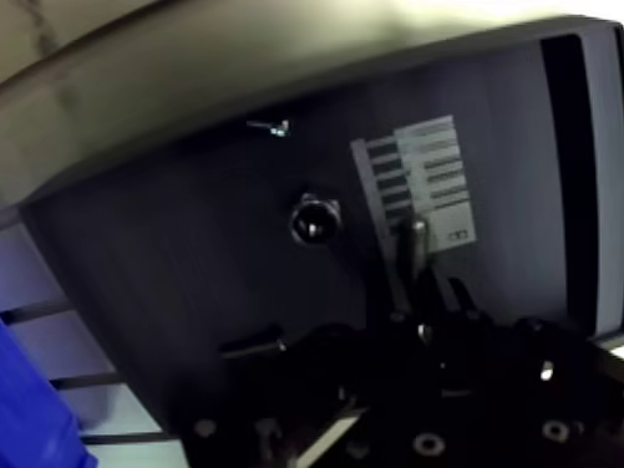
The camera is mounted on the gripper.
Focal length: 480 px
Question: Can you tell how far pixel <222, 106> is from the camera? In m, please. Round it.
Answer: The depth is 0.16 m.

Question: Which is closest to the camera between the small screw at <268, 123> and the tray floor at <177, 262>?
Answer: The closer one is the small screw.

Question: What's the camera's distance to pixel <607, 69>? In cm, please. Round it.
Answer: Depth: 12 cm.

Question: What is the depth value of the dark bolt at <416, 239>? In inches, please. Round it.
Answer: 7 in or so.

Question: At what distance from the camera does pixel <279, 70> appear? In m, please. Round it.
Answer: About 0.15 m.

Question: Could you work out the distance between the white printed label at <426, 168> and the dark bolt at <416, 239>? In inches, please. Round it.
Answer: That's roughly 1 in.

